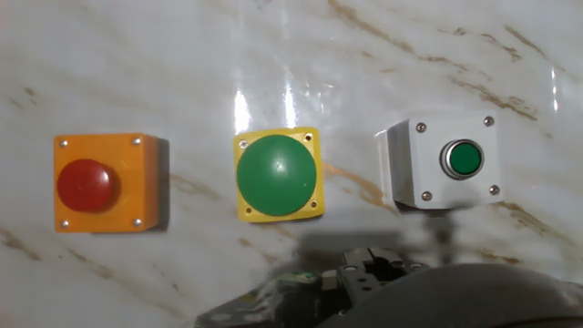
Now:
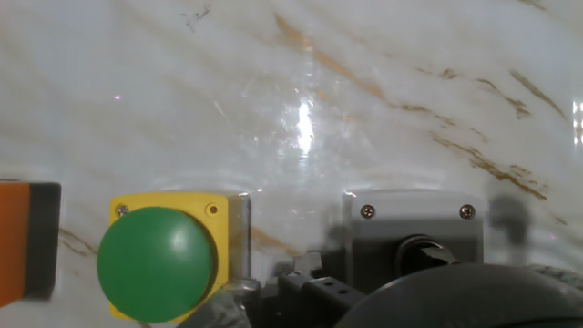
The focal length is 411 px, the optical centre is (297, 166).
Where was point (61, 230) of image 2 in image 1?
[172, 176]
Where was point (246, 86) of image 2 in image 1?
[307, 52]
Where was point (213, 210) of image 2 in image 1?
[308, 138]
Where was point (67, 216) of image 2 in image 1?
[176, 164]
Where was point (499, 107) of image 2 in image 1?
[499, 54]
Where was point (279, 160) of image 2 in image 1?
[336, 107]
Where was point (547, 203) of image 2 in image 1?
[537, 123]
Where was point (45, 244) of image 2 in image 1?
[163, 185]
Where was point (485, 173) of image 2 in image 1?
[492, 104]
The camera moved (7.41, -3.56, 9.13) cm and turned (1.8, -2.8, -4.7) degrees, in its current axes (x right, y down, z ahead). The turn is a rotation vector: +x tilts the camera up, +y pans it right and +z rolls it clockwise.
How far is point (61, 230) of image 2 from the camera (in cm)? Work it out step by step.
Match in image 1: (172, 176)
Lens distortion: small
Without the rotation = (172, 176) rotated by (-1.8, 2.8, 4.7) degrees = (193, 179)
Shift in x = 193 - 61 = 132 px
Pixels from centre = 193 - 297 = -104 px
Depth = (focal length * move right - pixels from centre * move ahead) / shift = (411 * 7.41 - (-104) * 9.13) / 132 = (3045.51 - (-949.52)) / 132 = 3995.03 / 132 = 30.3 cm
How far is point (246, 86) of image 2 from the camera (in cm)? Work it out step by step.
Match in image 1: (307, 52)
Lens distortion: small
Without the rotation = (307, 52) rotated by (-1.8, 2.8, 4.7) degrees = (336, 67)
Shift in x = 336 - 246 = 90 px
Pixels from centre = 336 - 297 = 39 px
Depth = (focal length * move right - pixels from centre * move ahead) / shift = (411 * 7.41 - 39 * 9.13) / 90 = (3045.51 - 356.07) / 90 = 2689.44 / 90 = 29.9 cm
